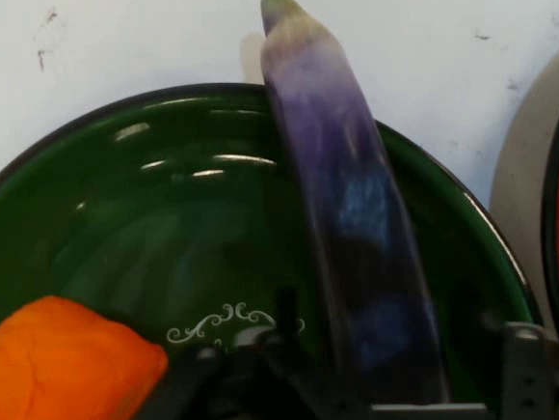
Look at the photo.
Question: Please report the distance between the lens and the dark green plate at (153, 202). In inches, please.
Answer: 9.3in

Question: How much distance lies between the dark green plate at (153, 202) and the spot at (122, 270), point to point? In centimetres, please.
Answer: 3.0cm

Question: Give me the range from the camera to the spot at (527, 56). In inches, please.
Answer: 9.9in

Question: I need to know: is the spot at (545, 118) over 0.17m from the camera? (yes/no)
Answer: yes

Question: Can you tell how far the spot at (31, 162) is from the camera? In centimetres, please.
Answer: 21.0cm

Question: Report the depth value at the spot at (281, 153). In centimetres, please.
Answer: 22.9cm

